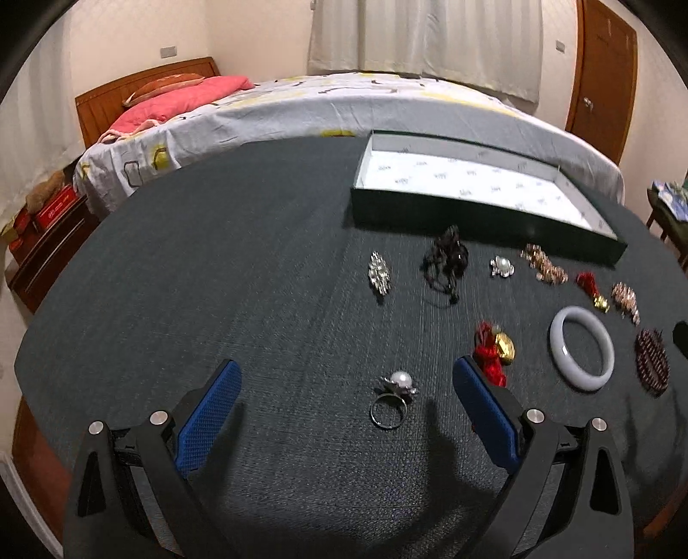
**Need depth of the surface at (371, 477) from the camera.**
10.3 cm

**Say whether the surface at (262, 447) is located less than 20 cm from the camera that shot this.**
yep

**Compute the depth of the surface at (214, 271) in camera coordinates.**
20.3 cm

